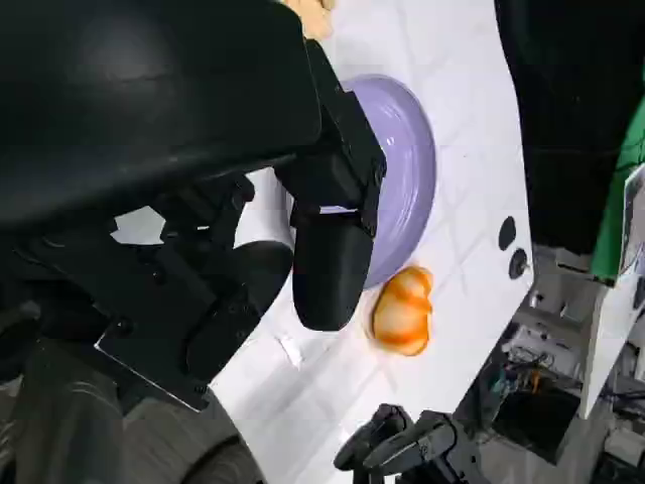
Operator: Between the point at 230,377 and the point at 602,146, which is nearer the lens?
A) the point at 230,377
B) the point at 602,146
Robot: A
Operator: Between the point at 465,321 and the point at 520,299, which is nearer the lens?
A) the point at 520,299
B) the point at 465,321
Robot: B
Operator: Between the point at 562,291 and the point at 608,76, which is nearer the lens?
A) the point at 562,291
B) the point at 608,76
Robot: B
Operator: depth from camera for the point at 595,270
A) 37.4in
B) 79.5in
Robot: A
